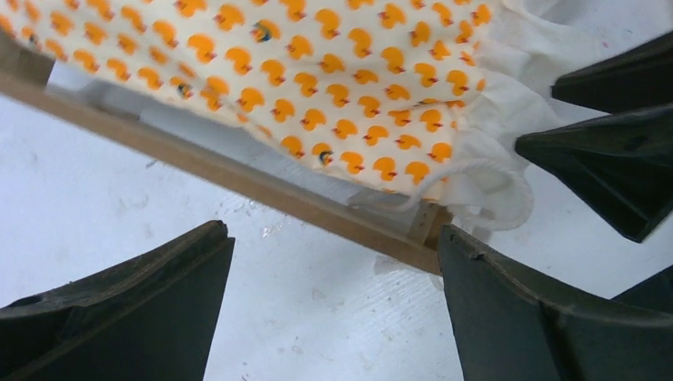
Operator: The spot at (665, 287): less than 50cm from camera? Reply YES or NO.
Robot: YES
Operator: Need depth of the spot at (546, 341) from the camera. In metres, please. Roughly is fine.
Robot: 0.07
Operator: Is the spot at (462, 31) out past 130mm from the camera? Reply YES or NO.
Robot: YES
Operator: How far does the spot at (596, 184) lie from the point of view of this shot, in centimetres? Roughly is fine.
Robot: 20
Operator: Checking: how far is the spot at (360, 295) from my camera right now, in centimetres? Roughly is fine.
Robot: 39
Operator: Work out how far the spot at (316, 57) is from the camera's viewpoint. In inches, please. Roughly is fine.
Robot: 9
